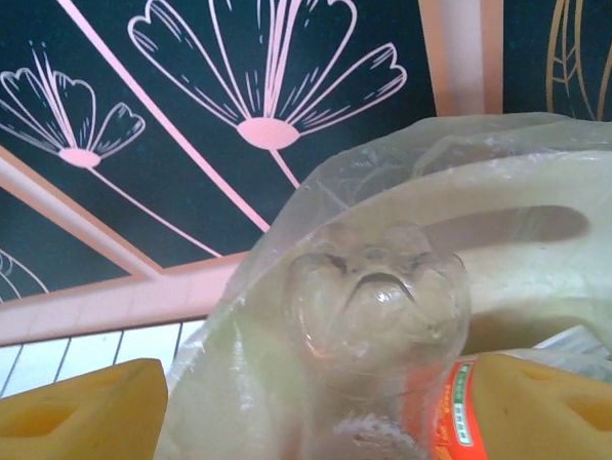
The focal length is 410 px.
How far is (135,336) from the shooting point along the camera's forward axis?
560 mm

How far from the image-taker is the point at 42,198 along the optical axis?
1.155ft

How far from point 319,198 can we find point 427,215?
43 mm

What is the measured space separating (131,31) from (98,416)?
22.7cm

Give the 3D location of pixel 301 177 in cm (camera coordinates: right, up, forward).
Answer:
(-0.3, 4.3, 32.8)

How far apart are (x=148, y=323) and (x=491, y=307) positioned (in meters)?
0.491

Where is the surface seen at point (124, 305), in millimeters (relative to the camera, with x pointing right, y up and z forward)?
(-236, -98, 526)

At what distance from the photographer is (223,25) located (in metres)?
0.226

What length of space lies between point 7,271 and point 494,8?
1.746 ft

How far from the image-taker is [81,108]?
27.4 centimetres

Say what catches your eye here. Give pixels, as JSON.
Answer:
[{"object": "orange-red label", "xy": [461, 429]}]

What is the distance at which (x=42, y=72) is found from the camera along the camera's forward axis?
252mm

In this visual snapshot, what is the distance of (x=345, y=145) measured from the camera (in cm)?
29.9

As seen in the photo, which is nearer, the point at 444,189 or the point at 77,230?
the point at 444,189

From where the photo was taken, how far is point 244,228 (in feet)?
1.267

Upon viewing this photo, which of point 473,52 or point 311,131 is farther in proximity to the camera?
point 311,131

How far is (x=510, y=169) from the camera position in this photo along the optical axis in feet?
0.448

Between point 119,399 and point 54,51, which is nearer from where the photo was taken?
point 119,399
